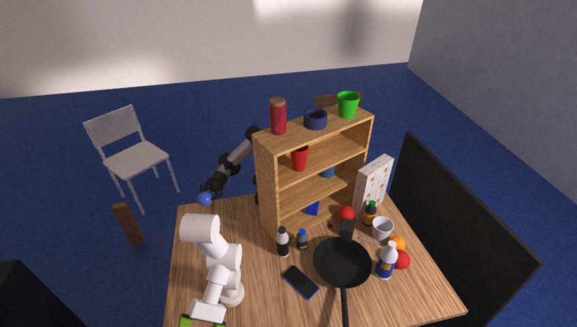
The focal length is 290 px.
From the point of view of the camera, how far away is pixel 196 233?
28.43 inches

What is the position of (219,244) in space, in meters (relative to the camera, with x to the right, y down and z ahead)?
(-0.185, 0.216, 0.770)

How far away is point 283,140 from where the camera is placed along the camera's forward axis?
1050mm

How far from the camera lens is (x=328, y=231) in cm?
135.1

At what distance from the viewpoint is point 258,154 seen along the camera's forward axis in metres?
1.094

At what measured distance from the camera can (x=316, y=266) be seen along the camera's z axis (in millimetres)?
1172

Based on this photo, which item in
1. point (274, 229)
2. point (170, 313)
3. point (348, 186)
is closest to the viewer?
point (170, 313)

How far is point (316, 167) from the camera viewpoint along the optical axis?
3.897 ft

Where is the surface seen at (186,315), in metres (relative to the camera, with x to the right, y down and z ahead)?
(-0.264, 0.390, 0.741)

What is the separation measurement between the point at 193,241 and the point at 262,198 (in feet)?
1.729

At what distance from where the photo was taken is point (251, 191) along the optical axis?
292.1 cm

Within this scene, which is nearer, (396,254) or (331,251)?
(396,254)

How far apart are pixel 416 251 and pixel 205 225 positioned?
968 millimetres

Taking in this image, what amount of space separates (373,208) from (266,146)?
1.981ft

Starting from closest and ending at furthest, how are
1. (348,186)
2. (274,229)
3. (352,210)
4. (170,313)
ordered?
1. (170,313)
2. (274,229)
3. (352,210)
4. (348,186)

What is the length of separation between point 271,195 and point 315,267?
0.342 metres

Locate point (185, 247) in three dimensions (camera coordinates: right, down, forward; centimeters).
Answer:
(-46.3, 37.7, 129.2)

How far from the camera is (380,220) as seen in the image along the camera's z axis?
1.323 metres

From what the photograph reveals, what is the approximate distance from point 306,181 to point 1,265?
147.0 cm

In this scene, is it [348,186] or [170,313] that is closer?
[170,313]

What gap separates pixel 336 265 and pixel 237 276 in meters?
0.423

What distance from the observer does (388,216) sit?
141.8 centimetres
